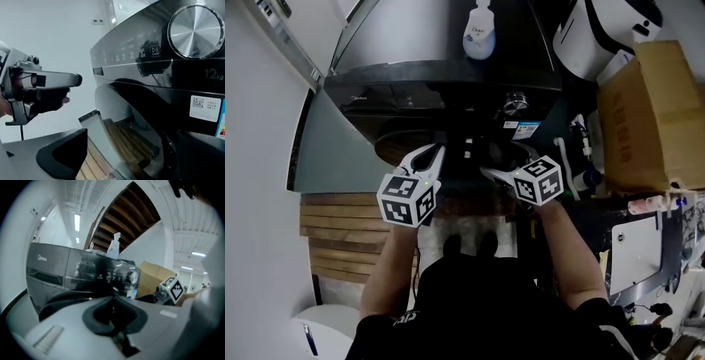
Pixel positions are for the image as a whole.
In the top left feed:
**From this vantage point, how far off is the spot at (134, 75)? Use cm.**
18.6 cm

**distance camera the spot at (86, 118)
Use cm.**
152.7 cm

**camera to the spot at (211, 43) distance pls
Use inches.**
2.1 in

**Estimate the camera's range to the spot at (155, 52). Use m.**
0.128 m

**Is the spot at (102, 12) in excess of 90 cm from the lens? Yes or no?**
yes

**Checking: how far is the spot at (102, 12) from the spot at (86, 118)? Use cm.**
181.1 cm

